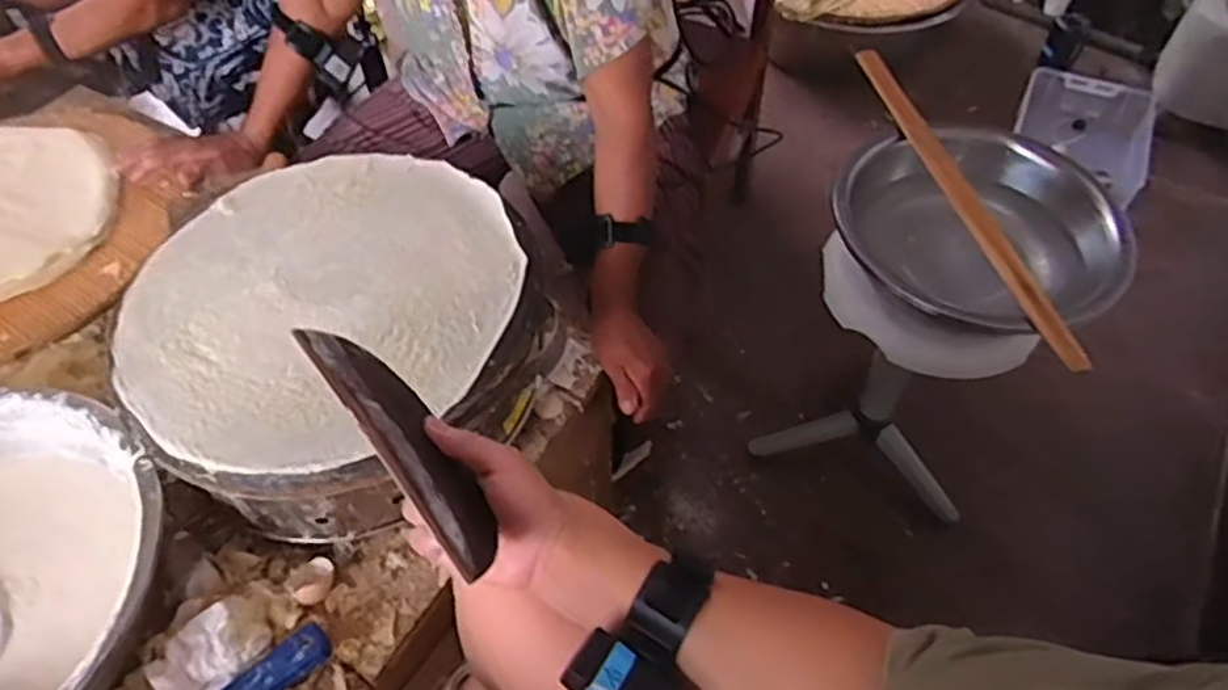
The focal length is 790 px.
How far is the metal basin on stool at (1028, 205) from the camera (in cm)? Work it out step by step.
Edges: (832, 190), (1135, 267)
Physical size parallel to the image plane ≈ 36.2 cm
Apparent size = √((1135 - 832)² + (267 - 190)²) = 313 px
Depth = focal length · physical size / apparent size = 790 · 36.2 / 313 = 91.4 cm
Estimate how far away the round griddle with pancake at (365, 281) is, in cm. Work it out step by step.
Edges: (109, 348), (547, 348)
Physical size parallel to the image plane ≈ 42.2 cm
Apparent size = 547 - 109 = 438 px
Depth = focal length · physical size / apparent size = 790 · 42.2 / 438 = 76.1 cm
